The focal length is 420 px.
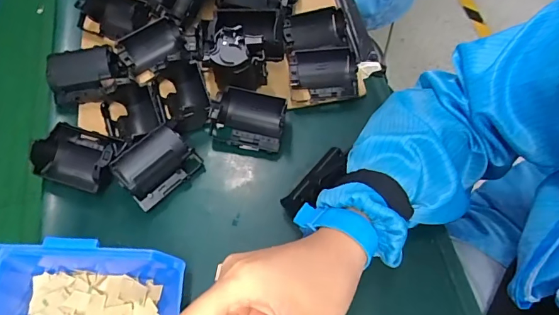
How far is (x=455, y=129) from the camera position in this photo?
36.2 centimetres

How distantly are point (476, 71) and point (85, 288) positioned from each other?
368mm

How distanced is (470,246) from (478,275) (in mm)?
32

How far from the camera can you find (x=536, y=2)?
1.53 m

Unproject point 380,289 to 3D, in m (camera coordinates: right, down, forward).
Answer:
(0.086, 0.113, 0.360)

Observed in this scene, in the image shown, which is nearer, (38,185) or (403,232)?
(403,232)

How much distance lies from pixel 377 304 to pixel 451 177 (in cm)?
12.3

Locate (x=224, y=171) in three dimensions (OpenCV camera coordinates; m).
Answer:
(-0.054, 0.014, 0.417)

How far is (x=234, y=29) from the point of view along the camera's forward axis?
399 millimetres

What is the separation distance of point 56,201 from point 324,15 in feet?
1.10

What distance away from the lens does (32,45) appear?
0.52 m

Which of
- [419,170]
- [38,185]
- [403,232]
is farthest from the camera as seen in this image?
[38,185]

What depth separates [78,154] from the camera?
15.94 inches

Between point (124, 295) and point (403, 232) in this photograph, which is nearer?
point (403, 232)

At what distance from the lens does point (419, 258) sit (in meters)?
0.37

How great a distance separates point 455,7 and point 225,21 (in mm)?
1286

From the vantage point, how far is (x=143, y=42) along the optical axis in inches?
18.43

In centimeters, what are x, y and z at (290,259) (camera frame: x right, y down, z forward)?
(0.7, 6.4, 26.2)

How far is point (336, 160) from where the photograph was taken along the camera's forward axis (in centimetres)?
37.1

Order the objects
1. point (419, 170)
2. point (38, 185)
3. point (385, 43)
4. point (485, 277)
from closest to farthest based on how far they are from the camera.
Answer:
point (419, 170) → point (38, 185) → point (485, 277) → point (385, 43)

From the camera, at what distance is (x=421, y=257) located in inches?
14.59

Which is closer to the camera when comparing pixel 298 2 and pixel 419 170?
pixel 419 170

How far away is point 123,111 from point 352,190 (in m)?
0.26
